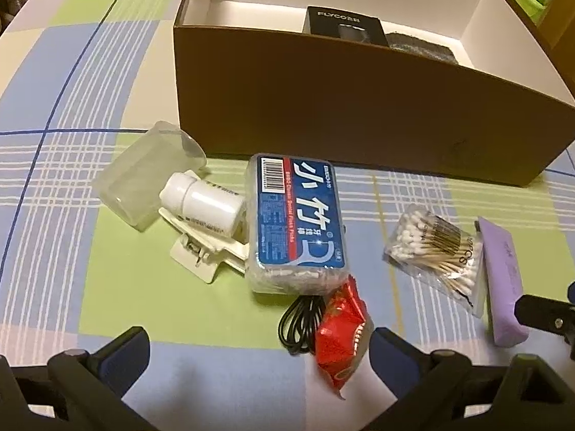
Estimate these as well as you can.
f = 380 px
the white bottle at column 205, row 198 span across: 25 mm.
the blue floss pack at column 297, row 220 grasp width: 55 mm.
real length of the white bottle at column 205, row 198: 51 mm.
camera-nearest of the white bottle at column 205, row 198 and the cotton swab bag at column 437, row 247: The white bottle.
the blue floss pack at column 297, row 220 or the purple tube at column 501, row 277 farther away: The purple tube.
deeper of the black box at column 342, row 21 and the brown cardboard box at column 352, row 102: The black box.
